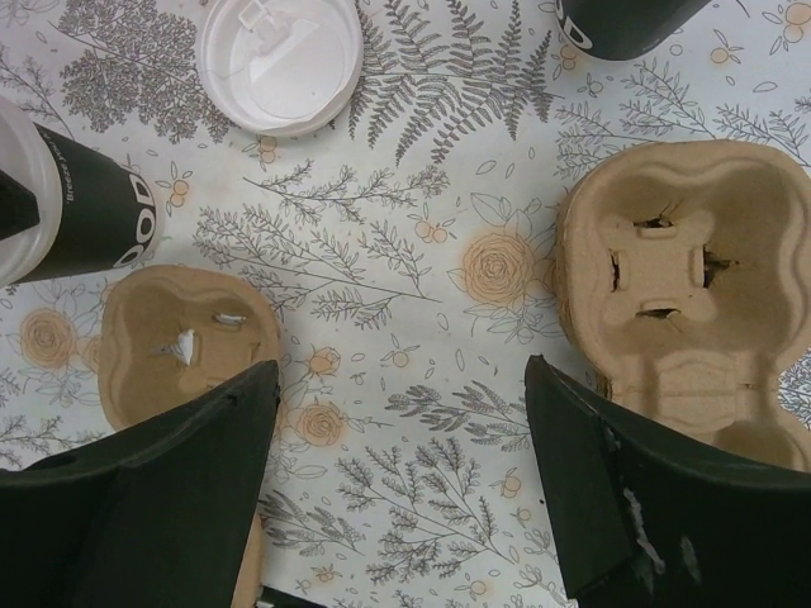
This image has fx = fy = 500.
Input: Does dragging the white lid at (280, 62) rightward take it away from the middle of the image?
Output: no
Input: If the photo were rotated 90 degrees clockwise, which would be further right: the brown pulp cup carrier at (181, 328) or the white lid?
Output: the white lid
Input: If someone looks at this photo as it is, which side, right or left, should they search for the brown pulp cup carrier?
Output: left
Input: Looking through the wrist camera, on which side of the gripper would you find the white lid: right or left?
Output: left
